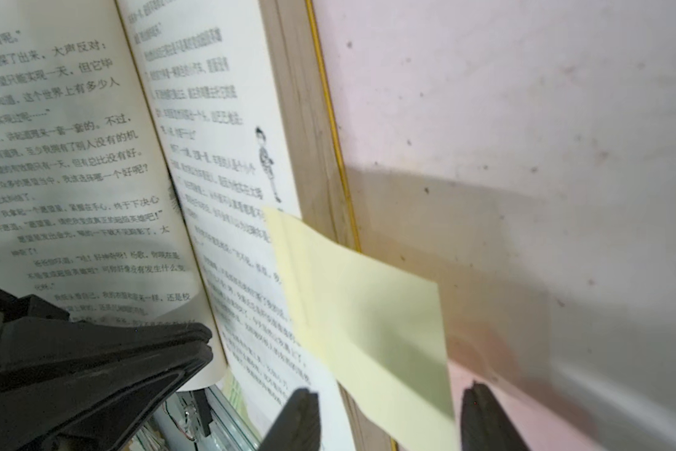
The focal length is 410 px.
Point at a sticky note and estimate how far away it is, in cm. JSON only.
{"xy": [369, 322], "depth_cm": 10.6}
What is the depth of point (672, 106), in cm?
6.1
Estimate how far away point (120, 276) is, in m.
0.217
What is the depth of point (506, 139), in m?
0.082
